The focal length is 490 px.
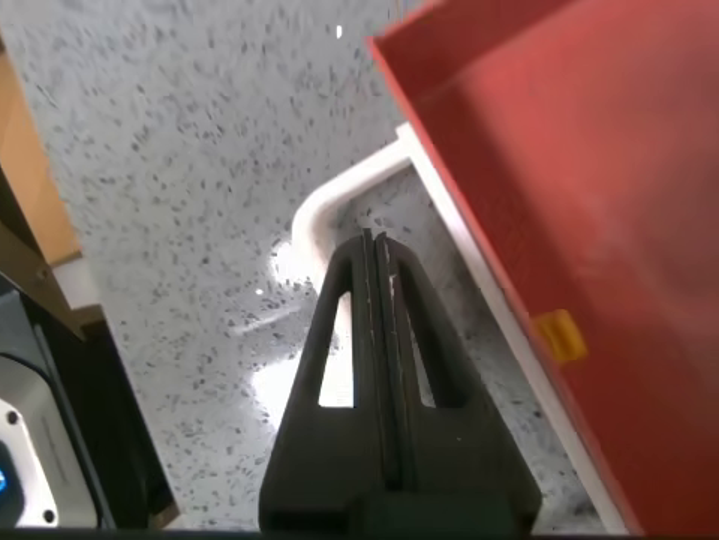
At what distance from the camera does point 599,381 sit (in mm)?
184

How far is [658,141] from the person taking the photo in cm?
17.7

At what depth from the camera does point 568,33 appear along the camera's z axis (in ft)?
0.589

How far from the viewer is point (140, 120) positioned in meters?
0.215

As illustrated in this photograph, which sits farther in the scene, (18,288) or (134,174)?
(18,288)

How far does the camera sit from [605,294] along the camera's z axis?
0.183m

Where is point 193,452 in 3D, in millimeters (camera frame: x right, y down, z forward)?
(-76, 83, 216)

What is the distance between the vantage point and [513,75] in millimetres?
184

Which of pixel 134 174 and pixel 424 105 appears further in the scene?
pixel 134 174

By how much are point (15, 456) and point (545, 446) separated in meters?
0.283

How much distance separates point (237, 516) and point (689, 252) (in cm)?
21.1

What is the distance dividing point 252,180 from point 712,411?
0.195 metres

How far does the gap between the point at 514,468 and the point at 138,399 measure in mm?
198

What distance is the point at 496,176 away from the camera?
7.38 inches

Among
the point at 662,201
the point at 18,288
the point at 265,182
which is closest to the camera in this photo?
the point at 662,201

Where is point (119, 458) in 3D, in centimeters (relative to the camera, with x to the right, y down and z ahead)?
(-15.3, 12.0, 29.9)

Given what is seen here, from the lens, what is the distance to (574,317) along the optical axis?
0.184 meters

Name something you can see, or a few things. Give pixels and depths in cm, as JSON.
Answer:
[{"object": "tray", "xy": [637, 195], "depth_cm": 18.0}, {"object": "handle", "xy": [325, 210], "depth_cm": 18.9}]
